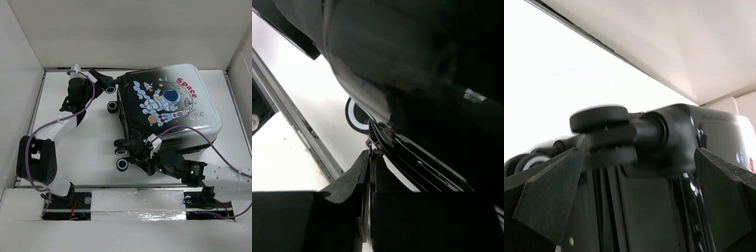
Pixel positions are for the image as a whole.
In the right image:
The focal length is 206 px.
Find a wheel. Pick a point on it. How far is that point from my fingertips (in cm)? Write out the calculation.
Where the fingertips would meet: at (637, 151), depth ~ 14.9 cm
Wheel: at (599, 118), depth ~ 16.3 cm
Forward = object depth - fingertip depth = 16.3 - 14.9 = 1.4 cm
Right of the fingertips ~ -3.0 cm
Down from the fingertips ~ -2.5 cm
Total distance = sqrt(forward**2 + right**2 + down**2) = sqrt(1.4**2 + (-3.0)**2 + (-2.5)**2) = 4.1 cm
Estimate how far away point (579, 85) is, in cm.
41.5
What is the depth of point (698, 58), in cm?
59.8
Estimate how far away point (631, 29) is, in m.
0.472
